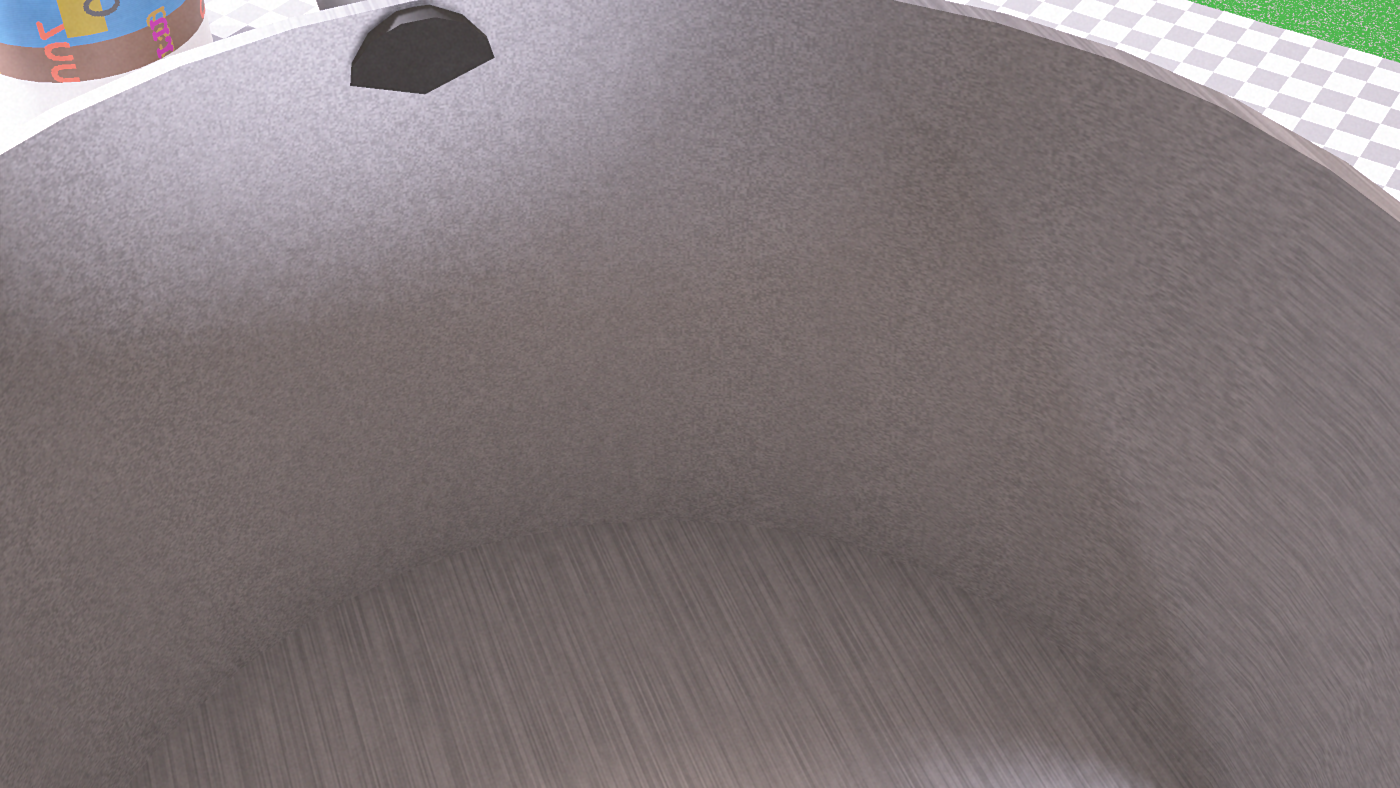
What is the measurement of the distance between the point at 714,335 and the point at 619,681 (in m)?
0.062

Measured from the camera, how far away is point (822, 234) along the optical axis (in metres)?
0.262

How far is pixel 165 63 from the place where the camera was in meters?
0.219

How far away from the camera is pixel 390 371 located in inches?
10.63

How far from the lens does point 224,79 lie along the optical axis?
0.224m

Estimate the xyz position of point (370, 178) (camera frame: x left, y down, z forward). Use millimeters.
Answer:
(49, -32, 246)

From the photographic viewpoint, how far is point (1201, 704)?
26.0 cm

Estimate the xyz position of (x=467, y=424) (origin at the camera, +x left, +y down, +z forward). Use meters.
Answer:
(0.040, 0.005, 0.285)

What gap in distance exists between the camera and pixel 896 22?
0.234 m

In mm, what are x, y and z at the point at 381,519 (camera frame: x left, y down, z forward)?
(56, 22, 289)

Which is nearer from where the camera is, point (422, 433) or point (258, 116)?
point (258, 116)

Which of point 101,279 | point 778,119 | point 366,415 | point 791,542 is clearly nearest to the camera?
point 101,279

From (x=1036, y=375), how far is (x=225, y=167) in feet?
0.415

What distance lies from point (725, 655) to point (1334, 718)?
0.102 metres

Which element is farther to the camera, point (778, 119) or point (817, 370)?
point (817, 370)

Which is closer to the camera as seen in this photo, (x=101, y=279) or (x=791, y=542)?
(x=101, y=279)

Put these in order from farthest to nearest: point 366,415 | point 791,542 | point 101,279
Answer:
point 791,542 > point 366,415 > point 101,279

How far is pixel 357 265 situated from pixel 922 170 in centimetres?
8.8

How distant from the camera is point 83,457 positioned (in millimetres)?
234

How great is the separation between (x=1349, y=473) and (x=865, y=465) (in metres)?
0.095

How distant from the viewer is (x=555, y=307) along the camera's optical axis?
27.4cm

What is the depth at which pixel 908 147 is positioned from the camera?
9.69 inches

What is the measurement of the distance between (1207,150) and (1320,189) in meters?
0.017
